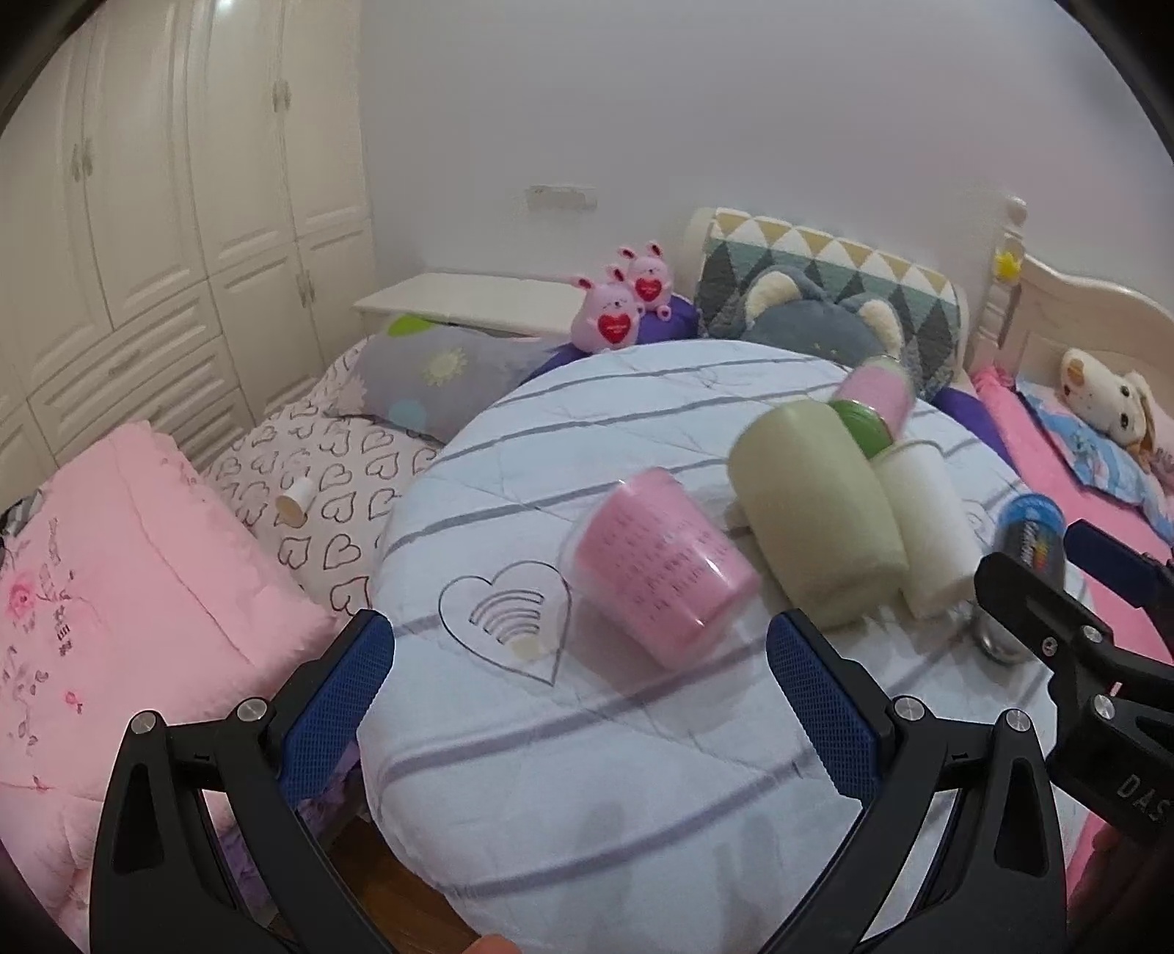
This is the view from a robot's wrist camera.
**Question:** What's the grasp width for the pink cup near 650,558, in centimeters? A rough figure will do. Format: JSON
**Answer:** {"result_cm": 7}

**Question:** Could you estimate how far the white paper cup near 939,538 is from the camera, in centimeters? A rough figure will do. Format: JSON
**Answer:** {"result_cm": 18}

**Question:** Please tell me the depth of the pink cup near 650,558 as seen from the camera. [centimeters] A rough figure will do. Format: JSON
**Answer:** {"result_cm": 17}

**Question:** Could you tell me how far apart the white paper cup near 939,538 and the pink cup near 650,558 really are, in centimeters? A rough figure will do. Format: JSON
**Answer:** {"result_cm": 16}

